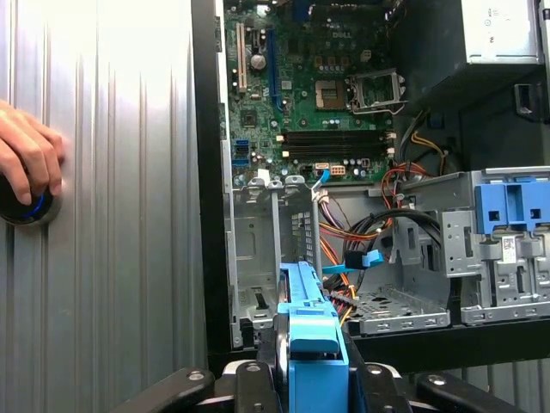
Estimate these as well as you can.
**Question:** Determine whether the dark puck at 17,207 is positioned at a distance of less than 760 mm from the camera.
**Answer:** Yes

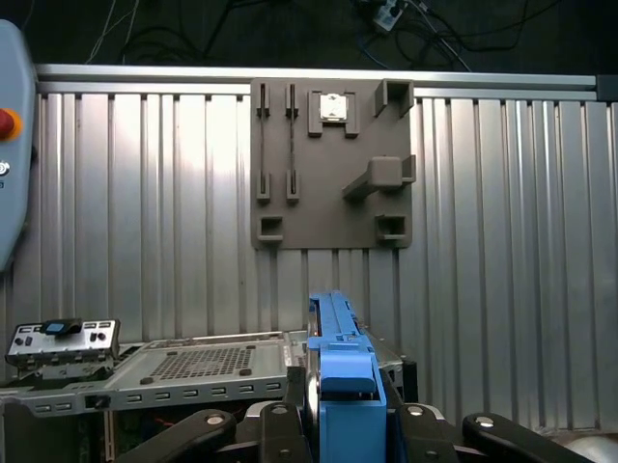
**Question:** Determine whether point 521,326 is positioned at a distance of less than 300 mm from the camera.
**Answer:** No

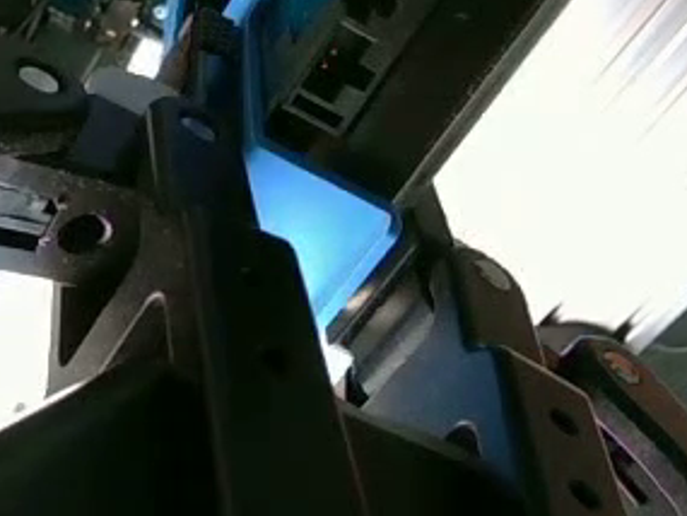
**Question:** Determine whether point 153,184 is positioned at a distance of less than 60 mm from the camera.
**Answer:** No

